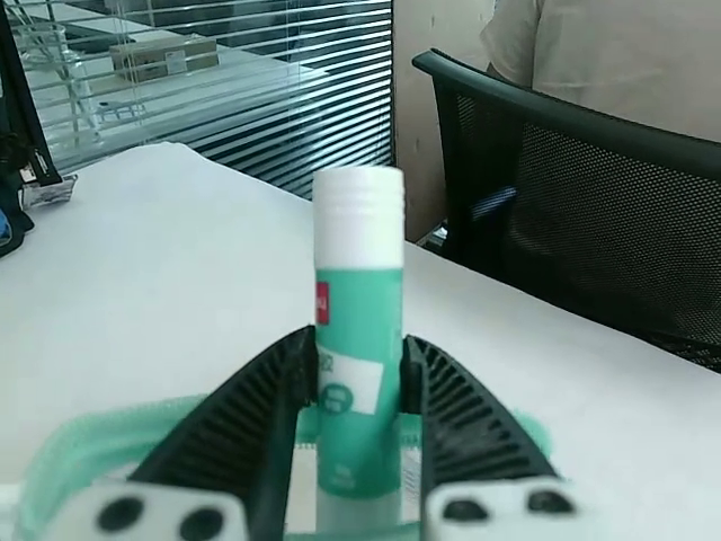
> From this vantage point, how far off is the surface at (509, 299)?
Roughly 50.2cm.
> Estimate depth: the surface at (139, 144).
Roughly 81.9cm.
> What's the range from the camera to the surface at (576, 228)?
Roughly 57.5cm.
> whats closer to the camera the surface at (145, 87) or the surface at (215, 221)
The surface at (215, 221).
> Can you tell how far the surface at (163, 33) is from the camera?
Roughly 77.6cm.
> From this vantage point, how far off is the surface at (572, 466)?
Roughly 35.7cm.
